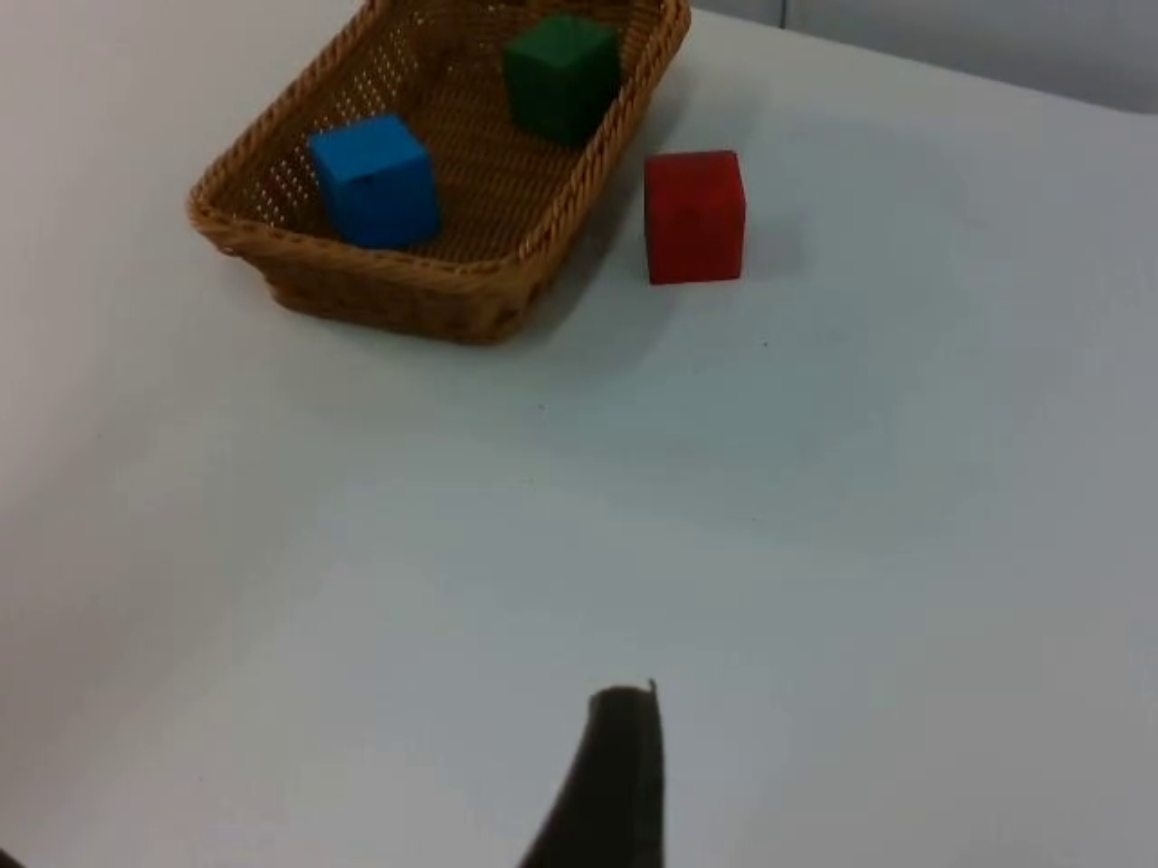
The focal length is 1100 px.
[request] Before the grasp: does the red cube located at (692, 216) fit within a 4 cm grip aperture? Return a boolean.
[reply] False
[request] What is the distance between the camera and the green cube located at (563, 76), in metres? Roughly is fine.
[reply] Maybe 0.63 m.
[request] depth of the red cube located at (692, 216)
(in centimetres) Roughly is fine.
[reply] I'd say 56 cm.
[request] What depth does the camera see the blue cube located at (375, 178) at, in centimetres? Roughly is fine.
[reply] Approximately 57 cm.
